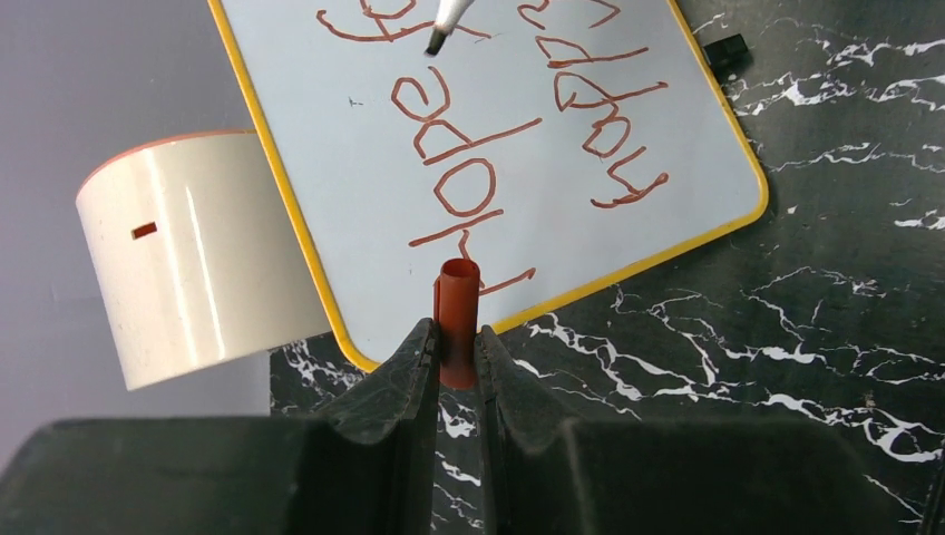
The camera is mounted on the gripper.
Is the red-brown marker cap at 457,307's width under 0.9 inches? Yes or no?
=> Yes.
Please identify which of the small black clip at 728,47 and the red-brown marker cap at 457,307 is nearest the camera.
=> The red-brown marker cap.
